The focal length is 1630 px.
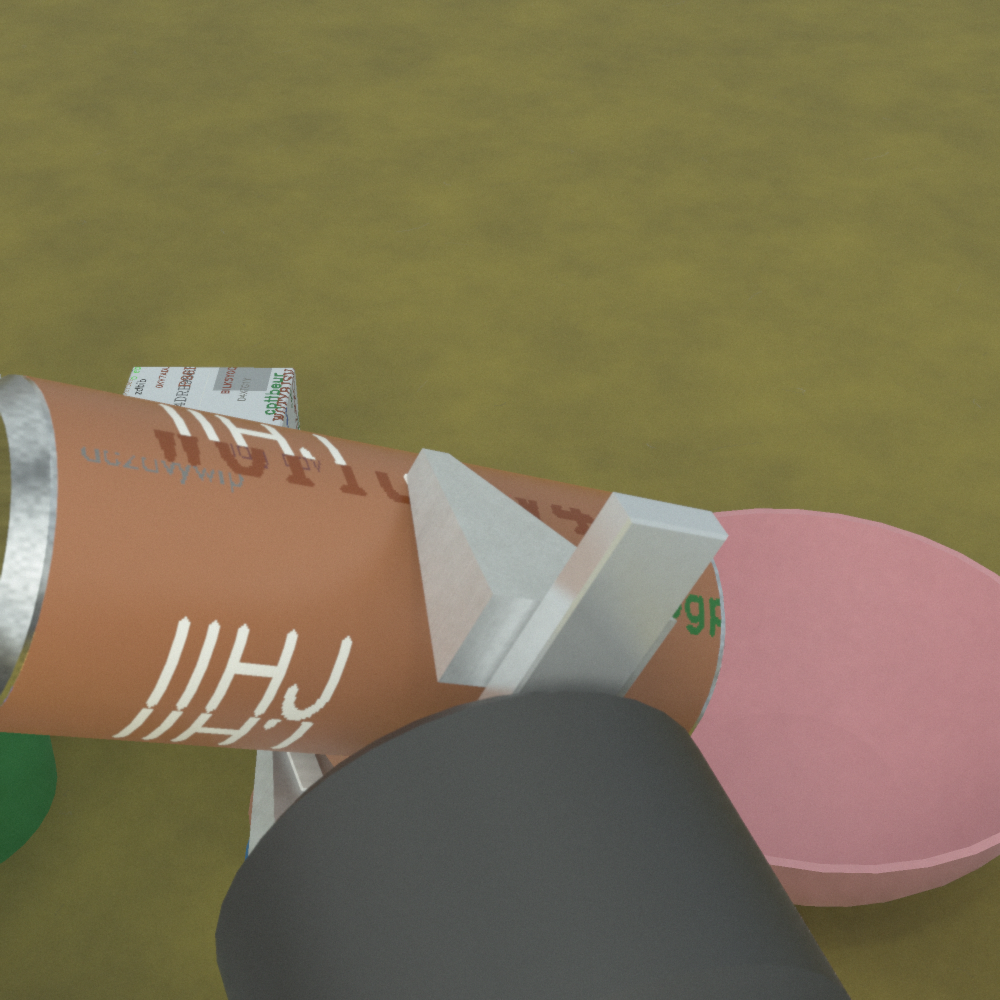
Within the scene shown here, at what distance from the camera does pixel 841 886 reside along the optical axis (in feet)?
1.496

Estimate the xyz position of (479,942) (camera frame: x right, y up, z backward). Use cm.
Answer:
(-0.2, -5.1, -18.8)

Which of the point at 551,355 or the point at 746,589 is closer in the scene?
the point at 746,589

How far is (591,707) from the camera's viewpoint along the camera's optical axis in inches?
8.52

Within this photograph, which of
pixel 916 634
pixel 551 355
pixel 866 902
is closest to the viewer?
pixel 866 902

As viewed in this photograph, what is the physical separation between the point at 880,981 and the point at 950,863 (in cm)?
5.6

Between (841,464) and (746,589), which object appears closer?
(746,589)

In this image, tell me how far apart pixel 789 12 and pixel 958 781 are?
0.790m

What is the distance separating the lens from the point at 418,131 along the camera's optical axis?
3.308 feet

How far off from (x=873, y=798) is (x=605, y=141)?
0.557 m

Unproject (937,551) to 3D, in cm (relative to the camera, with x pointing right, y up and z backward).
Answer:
(15.3, -1.8, -56.9)

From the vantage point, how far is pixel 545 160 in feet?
3.193

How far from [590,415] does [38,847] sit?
0.324m

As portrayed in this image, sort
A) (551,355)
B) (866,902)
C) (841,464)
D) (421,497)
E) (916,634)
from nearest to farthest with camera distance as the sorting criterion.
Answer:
(421,497) → (866,902) → (916,634) → (841,464) → (551,355)

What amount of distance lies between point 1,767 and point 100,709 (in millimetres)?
296

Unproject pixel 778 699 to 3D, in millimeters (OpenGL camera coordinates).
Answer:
(99, -71, -581)

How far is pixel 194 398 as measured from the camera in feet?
2.002

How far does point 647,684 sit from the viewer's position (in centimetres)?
28.4

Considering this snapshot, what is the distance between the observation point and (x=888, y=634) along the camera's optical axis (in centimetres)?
58.0

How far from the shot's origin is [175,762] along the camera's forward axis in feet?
1.845

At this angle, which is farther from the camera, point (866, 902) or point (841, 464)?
point (841, 464)

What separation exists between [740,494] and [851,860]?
209 mm

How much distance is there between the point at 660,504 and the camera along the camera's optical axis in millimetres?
214
